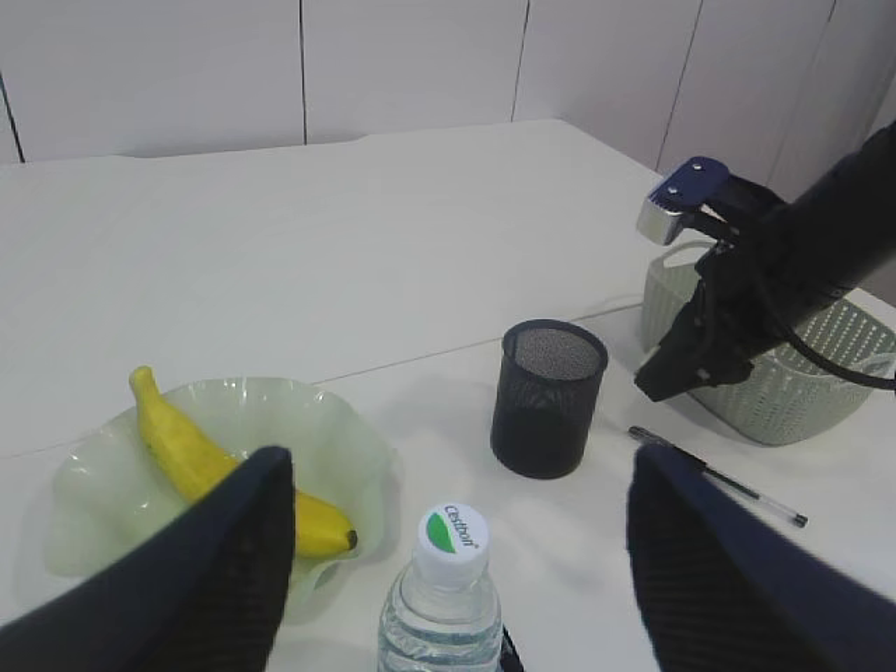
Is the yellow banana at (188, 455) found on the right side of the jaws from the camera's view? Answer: no
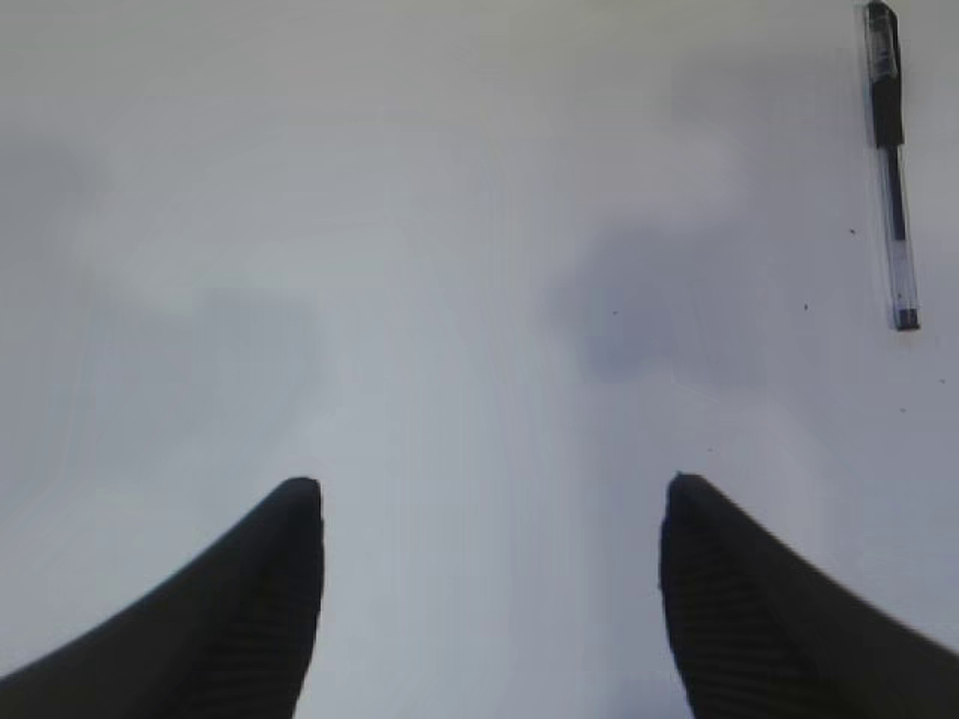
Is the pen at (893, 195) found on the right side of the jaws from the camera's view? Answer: yes
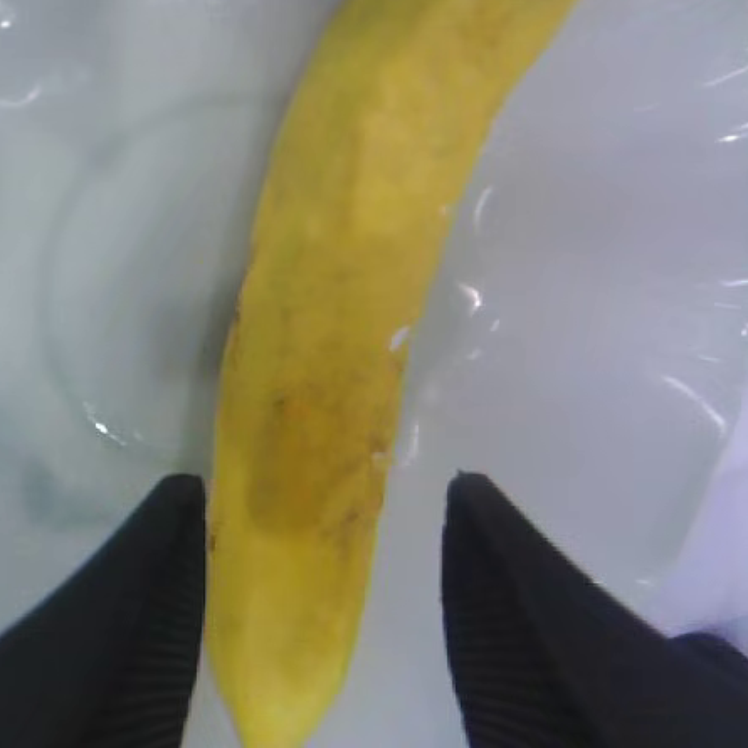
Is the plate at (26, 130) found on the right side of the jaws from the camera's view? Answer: no
